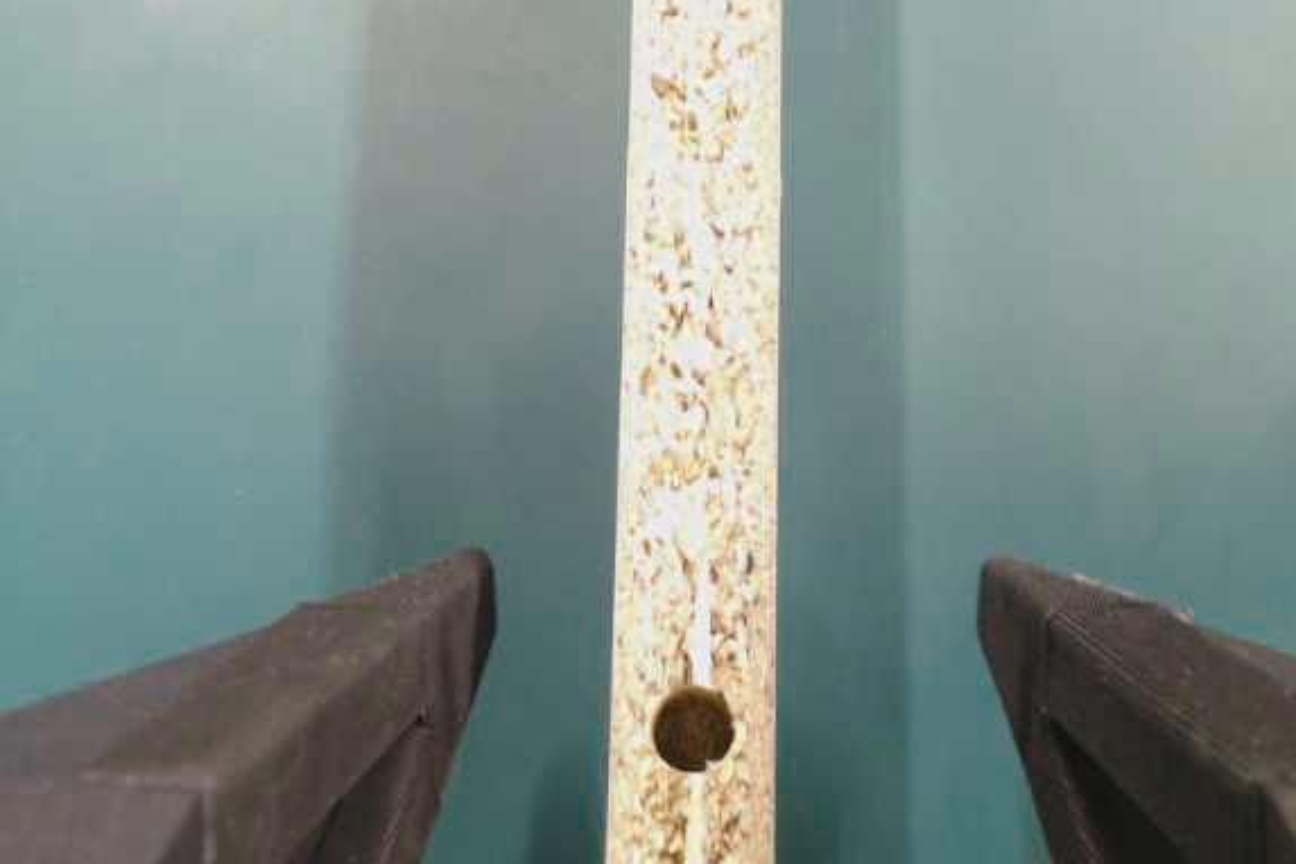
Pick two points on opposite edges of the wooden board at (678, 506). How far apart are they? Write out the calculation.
Physical size: about 1.5 cm
Opposite edges: (618, 504), (776, 510)
Apparent size = sqrt((776 - 618)^2 + (510 - 504)^2) = 158 px
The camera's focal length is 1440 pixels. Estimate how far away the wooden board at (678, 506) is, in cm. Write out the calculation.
Distance = focal length * physical size / apparent size = 1440 * 1.5 / 158 = 13.7 cm
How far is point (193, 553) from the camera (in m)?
0.185
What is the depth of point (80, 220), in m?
0.191
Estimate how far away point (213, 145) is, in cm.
19.3
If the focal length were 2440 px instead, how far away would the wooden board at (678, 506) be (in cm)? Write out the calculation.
Distance = focal length * physical size / apparent size = 2440 * 1.5 / 158 = 23.2 cm
